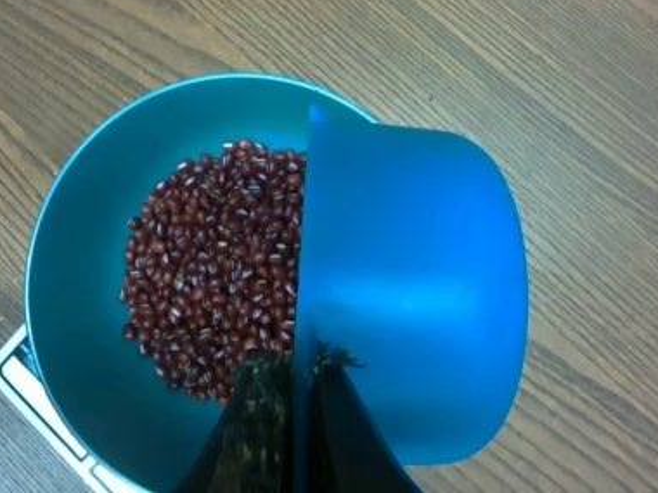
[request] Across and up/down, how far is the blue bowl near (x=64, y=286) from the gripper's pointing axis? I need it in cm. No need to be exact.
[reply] 10 cm to the left, 7 cm down.
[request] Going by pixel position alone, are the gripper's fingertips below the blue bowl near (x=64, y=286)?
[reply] Yes.
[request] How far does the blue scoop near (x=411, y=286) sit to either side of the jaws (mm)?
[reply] 16 mm to the right.
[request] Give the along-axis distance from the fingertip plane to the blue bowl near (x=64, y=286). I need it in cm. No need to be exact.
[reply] About 12 cm.
